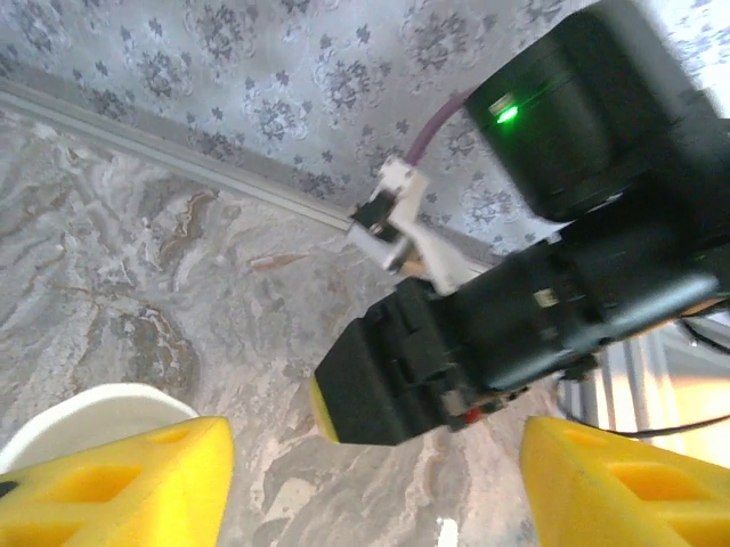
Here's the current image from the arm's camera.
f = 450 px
**Question:** Let me know the depth of the spot at (347,434).
**Answer:** About 21.0 cm from the camera.

**Question:** Is it the case that the spot at (78,481) is closer to the camera than the spot at (197,302)? Yes or no?
**Answer:** yes

**Question:** camera-to-spot at (63,244) minus camera-to-spot at (445,403)?
**Answer:** It's 14.7 cm deeper.

**Question:** How far from the camera would you say the spot at (267,101) is?
**Answer:** Somewhere near 42.1 cm.

**Question:** At what distance from the camera does the spot at (202,129) appear?
**Answer:** About 46.3 cm.

**Question:** what is distance between the spot at (63,244) and the spot at (78,481)
**Answer:** 33.2 cm or so.

